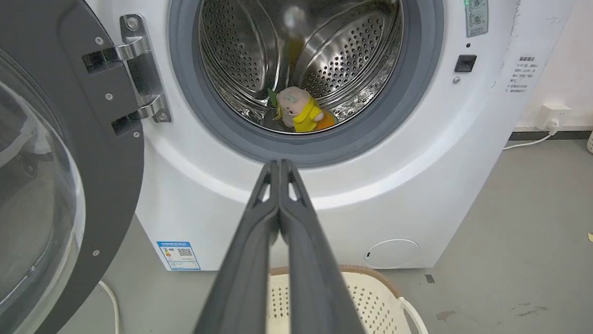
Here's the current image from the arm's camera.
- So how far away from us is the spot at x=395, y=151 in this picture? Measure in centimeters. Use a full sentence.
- The spot at x=395, y=151 appears at a camera distance of 41.2 cm.
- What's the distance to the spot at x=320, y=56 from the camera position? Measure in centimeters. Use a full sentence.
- Judging by eye, the spot at x=320, y=56 is 68.7 cm from the camera.
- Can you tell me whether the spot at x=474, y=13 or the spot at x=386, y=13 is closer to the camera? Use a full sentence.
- Of the spot at x=474, y=13 and the spot at x=386, y=13, nearest the camera position is the spot at x=474, y=13.
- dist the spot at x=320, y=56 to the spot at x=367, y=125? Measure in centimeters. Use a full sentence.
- The spot at x=320, y=56 and the spot at x=367, y=125 are 36.8 cm apart.
